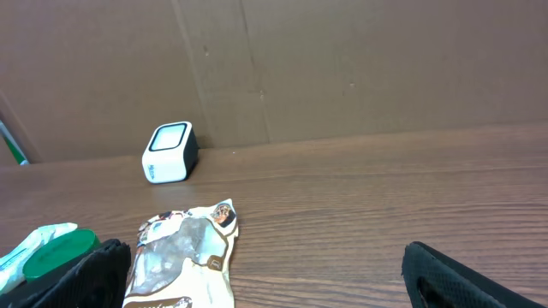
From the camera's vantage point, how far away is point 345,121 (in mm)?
606

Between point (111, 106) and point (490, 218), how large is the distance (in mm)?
813

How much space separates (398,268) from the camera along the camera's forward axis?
0.961 ft

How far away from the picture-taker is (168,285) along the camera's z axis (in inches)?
11.64

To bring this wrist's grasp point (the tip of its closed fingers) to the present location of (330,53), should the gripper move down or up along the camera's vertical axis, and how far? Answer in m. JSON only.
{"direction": "up", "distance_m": 0.232}

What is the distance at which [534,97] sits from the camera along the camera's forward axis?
51.1cm

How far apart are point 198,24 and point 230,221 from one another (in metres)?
0.418

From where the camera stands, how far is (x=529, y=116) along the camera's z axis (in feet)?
1.730

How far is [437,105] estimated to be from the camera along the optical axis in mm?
553

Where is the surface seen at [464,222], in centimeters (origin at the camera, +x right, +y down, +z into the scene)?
(23.2, 8.4, 33.1)

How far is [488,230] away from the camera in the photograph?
314 millimetres

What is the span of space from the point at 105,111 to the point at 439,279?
838 millimetres

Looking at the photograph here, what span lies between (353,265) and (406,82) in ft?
1.299

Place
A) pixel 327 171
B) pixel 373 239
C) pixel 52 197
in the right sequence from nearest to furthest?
pixel 373 239 < pixel 327 171 < pixel 52 197

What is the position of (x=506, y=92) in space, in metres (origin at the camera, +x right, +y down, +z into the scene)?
(0.441, -0.113, 0.517)

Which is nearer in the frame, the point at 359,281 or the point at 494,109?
the point at 359,281

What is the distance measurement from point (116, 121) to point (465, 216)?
789 mm

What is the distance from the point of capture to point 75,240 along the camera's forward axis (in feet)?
0.975

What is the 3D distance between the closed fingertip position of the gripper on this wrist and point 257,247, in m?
0.278

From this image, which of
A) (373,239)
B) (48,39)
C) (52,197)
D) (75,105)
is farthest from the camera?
(75,105)

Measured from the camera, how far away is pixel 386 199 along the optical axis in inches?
15.60

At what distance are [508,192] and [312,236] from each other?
267 mm

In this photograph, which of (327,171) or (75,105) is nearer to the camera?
(327,171)

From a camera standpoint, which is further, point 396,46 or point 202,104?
point 202,104

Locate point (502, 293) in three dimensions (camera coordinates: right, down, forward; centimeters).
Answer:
(5.0, 3.1, 6.0)

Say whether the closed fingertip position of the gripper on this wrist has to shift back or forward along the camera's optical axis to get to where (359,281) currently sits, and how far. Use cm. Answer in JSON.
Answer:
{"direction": "forward", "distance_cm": 19.3}

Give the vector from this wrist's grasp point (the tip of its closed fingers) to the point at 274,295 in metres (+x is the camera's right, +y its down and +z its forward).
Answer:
(0.003, 0.115, 0.195)
